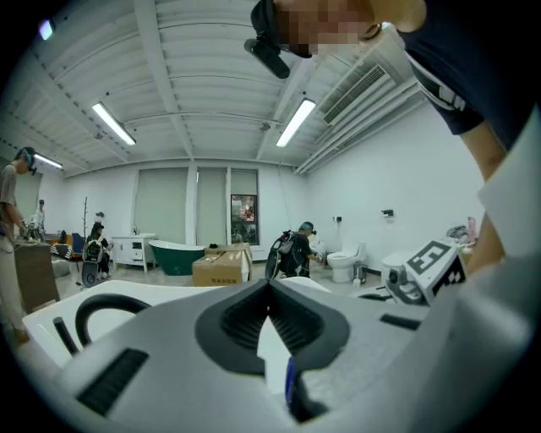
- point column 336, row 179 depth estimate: 9.0 ft
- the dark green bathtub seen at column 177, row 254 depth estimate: 6.8 ft
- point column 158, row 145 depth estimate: 7.4 ft
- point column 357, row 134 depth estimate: 6.5 ft
